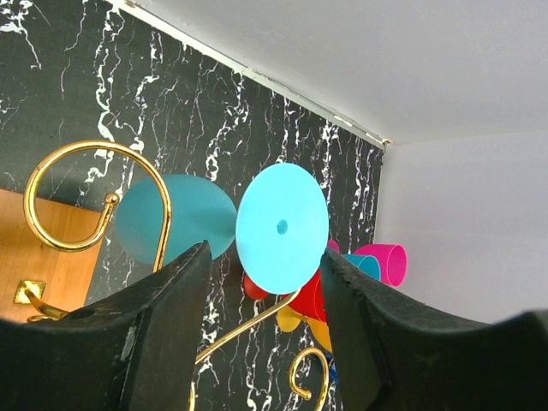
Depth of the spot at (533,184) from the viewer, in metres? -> ~0.712 metres
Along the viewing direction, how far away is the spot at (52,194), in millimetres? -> ~402 millimetres
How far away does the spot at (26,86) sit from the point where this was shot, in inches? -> ~15.1 inches
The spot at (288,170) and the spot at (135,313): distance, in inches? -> ~5.2 inches
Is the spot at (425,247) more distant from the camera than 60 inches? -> no
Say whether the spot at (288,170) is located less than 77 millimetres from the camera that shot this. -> no
